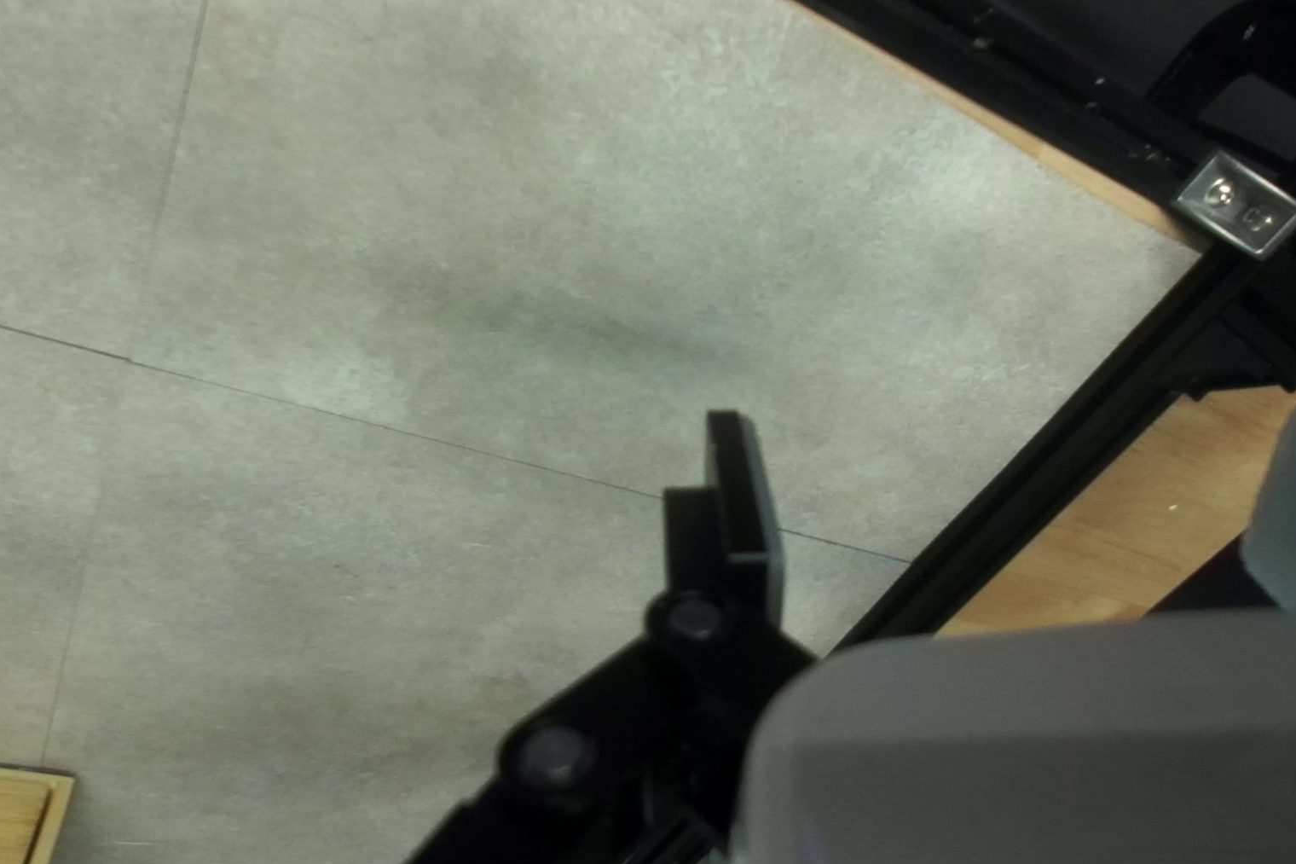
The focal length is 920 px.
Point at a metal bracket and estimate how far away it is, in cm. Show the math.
Location: (1229, 200)
Endpoints: (1192, 175), (1287, 238)
Span in pixels = √((1287 − 1192)² + (238 − 175)²) = 114 px
Actual span ≈ 3.4 cm
Depth = focal length × actual span ÷ span in pixels = 920 × 3.4 ÷ 114 = 27.4 cm
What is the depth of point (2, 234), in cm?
23.4
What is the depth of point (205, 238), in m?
0.244
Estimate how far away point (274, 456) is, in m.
0.296
